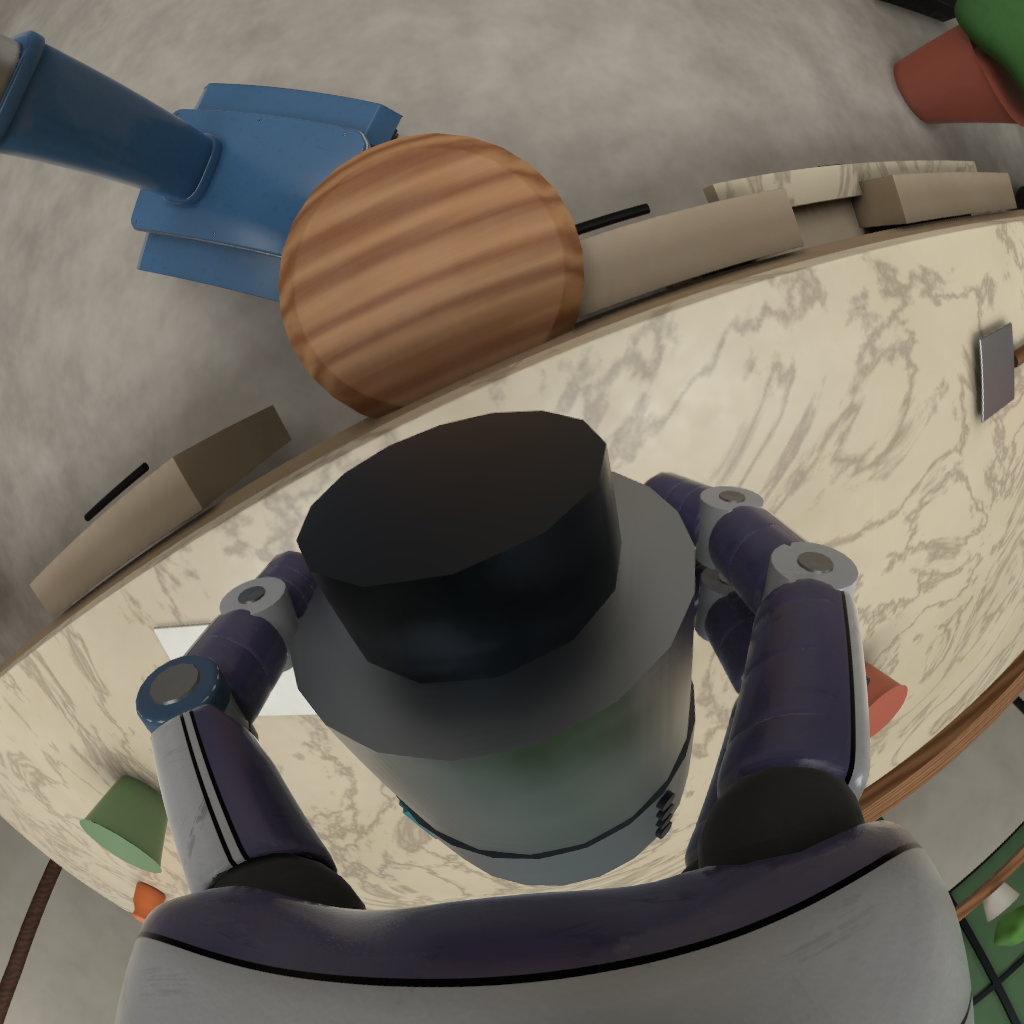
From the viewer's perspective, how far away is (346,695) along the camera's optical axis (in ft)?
0.270

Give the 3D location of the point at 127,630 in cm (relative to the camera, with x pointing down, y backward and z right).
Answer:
(14.3, -40.6, -46.3)

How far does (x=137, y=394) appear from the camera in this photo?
1.077 m

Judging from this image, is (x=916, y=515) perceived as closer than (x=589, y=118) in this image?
Yes

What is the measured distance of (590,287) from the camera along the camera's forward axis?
558 millimetres

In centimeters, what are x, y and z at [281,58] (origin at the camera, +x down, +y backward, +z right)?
(-129.5, -73.2, -65.8)

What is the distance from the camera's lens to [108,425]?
109.6cm

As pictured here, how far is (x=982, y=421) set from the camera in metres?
0.387

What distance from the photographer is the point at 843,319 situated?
0.343m

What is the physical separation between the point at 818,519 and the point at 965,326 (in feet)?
1.164

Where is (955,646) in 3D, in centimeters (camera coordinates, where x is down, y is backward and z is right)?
(27.5, -60.0, 90.6)

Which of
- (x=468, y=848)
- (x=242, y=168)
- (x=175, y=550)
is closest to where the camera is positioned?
(x=468, y=848)

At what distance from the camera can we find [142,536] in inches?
24.75

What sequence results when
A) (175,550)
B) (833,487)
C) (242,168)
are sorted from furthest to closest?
(242,168)
(833,487)
(175,550)

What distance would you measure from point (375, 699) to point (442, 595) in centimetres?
3.0

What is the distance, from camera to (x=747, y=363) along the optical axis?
35.6cm

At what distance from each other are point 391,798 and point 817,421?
2.307ft

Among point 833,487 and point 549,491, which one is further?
point 833,487

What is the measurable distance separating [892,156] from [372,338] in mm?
1999

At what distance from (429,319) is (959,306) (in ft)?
2.247

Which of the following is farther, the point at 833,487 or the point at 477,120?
the point at 477,120

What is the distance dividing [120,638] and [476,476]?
59.6 cm

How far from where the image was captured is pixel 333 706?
0.080 meters
